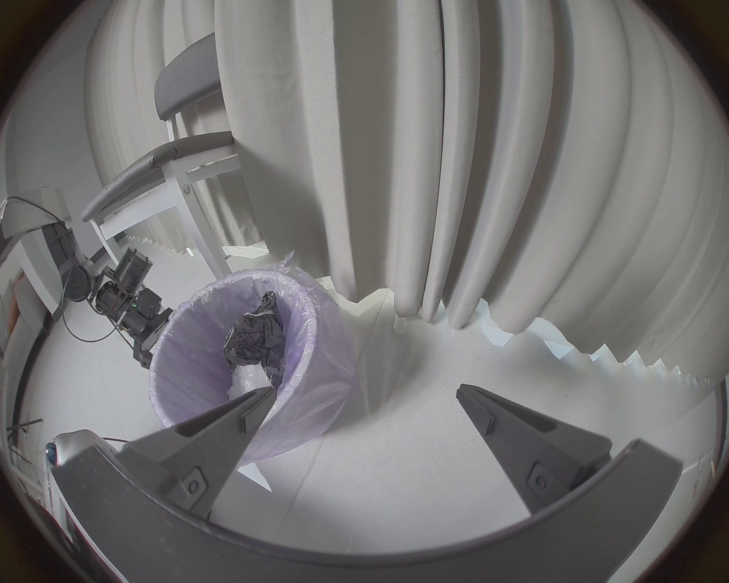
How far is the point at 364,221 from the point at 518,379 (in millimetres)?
483

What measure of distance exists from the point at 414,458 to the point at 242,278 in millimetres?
409

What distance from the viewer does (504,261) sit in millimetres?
365

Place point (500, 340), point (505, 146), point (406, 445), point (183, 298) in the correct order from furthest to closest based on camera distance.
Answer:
point (183, 298) → point (500, 340) → point (406, 445) → point (505, 146)

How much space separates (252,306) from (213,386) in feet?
0.498

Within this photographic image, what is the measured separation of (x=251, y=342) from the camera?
262 mm

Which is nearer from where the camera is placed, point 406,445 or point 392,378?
point 406,445

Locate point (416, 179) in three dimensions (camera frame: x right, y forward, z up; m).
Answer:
(0.075, 0.253, 0.161)

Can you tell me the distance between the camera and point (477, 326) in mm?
463

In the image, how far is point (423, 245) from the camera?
32.4 cm

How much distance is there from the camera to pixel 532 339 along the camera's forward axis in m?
0.416

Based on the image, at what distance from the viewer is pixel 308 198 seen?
0.427 metres

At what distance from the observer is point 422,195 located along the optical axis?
266 millimetres

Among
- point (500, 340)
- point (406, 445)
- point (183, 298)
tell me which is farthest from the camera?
point (183, 298)

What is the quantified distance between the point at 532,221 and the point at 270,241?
0.602m

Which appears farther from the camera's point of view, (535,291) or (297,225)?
(297,225)

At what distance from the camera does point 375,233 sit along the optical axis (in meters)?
0.410

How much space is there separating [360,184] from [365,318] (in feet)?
1.032

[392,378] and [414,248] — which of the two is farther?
[392,378]

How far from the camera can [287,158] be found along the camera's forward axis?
13.92 inches

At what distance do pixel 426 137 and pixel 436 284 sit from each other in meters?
0.248

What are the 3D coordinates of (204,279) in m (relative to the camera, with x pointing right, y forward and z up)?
(-0.653, 0.670, 0.054)

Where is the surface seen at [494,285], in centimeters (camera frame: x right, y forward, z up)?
(30.9, 41.9, 1.5)
